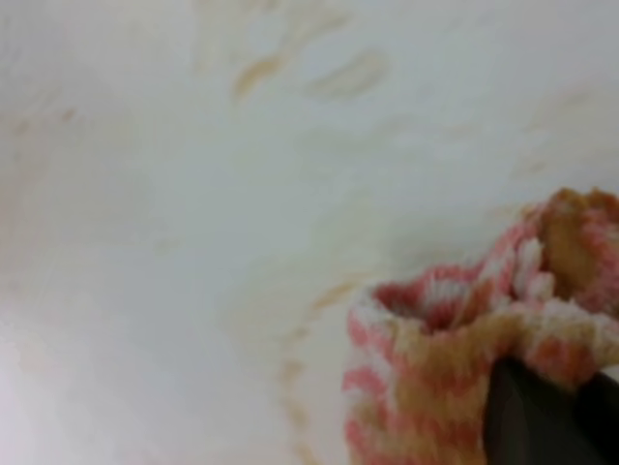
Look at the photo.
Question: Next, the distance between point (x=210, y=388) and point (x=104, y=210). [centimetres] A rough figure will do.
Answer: Around 8 cm.

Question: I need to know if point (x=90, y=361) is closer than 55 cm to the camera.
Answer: Yep

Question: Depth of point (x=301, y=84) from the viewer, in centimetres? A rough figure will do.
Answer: Looks like 24 cm.

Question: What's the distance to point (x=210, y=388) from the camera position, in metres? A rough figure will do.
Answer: Point (x=210, y=388) sits about 0.22 m away.

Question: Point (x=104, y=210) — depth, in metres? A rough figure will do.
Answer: It's 0.24 m away.

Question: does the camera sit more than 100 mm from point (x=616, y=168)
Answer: Yep

